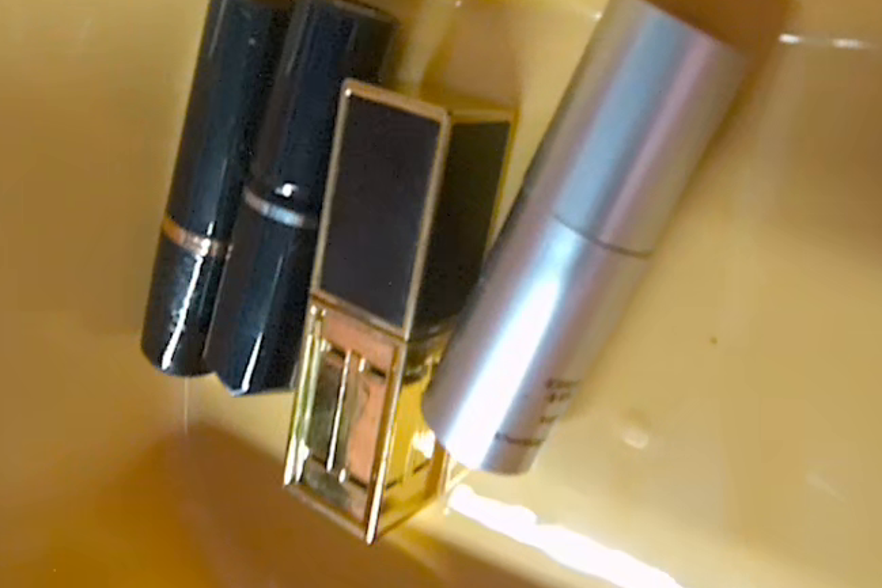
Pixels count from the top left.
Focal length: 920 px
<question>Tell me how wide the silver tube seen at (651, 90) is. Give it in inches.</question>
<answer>About 0.9 inches.</answer>
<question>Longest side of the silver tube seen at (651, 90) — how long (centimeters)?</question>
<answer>About 7.4 centimeters.</answer>
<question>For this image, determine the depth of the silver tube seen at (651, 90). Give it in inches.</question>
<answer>About 5.2 inches.</answer>
